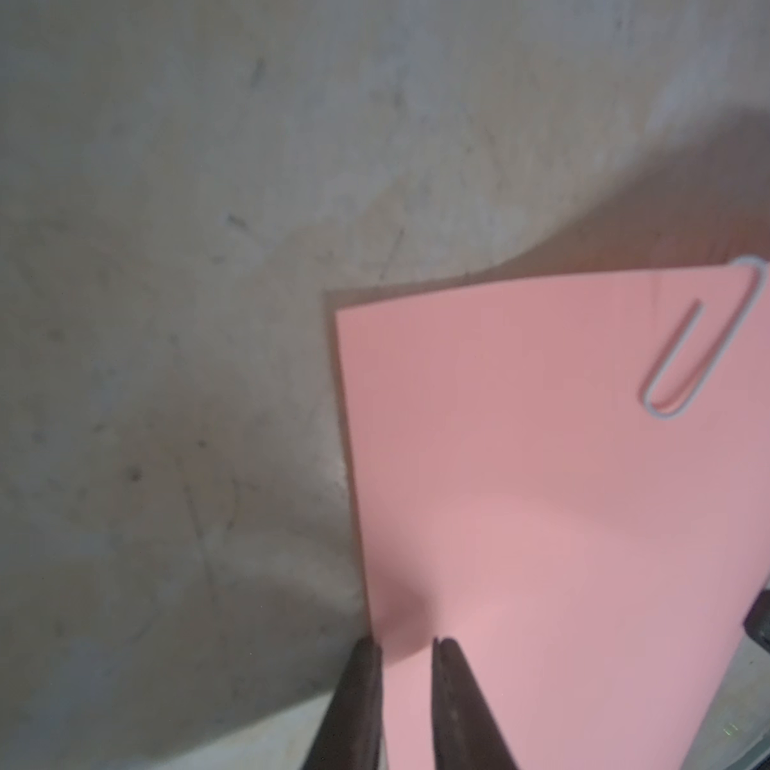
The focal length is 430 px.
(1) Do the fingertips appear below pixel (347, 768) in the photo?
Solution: no
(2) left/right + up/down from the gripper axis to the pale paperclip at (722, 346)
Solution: right 7.2 centimetres; up 5.6 centimetres
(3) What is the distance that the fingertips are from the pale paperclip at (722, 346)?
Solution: 9.6 centimetres
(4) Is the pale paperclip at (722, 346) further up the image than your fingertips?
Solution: yes
